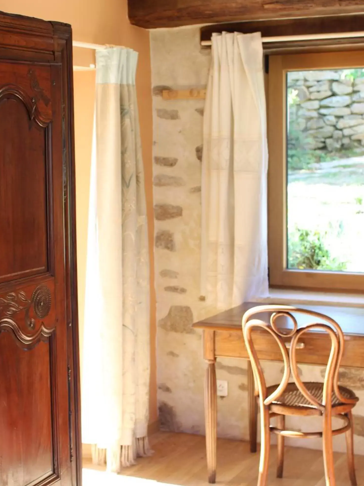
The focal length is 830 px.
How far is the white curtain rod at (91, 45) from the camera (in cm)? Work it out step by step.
Opposite edges: (72, 42), (105, 47)
Physical size ≈ 15.2 cm
Size in pixels = sqrt((105 - 72)^2 + (47 - 42)^2) = 33 px
Depth = focal length * physical size / size in pixels = 830 * 15.2 / 33 = 382.3 cm
